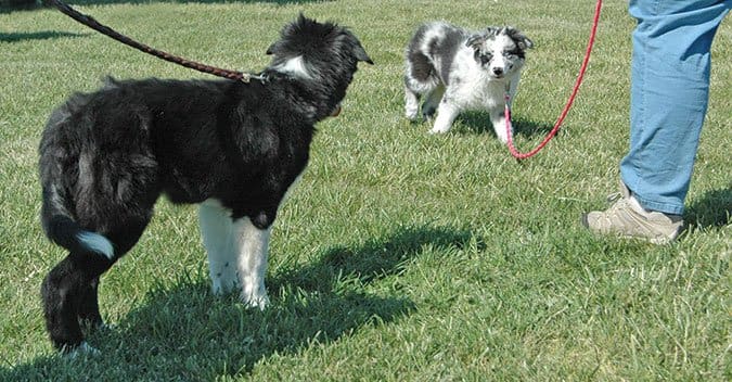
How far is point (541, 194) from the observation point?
506 cm

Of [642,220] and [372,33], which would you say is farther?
[372,33]

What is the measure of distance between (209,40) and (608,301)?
12.9 m

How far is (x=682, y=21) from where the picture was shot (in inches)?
147

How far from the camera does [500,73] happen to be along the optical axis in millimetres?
6883

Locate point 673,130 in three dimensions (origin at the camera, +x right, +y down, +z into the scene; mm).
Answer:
(1480, -289, 3820)

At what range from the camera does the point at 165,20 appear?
1891 cm

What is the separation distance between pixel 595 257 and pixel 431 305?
90cm

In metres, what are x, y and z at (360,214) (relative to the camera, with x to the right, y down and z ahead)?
(-0.03, 0.14, 4.76)

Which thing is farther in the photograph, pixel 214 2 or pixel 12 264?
pixel 214 2

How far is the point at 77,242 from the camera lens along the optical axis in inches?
104

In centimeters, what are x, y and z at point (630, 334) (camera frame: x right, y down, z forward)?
(102, 56, 308)

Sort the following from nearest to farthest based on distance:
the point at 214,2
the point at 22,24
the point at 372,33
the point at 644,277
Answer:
the point at 644,277 < the point at 372,33 < the point at 22,24 < the point at 214,2

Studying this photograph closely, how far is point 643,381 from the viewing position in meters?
2.78

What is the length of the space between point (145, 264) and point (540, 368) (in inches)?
82.1

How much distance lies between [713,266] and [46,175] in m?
2.86

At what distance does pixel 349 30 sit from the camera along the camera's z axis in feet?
12.9

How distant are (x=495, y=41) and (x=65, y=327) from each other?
16.3ft

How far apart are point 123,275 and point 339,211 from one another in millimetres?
1452

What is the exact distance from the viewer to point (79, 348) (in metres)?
3.09

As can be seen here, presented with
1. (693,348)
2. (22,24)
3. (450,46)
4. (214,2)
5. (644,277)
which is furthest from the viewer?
(214,2)

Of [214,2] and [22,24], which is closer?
[22,24]

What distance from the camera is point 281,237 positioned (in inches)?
173
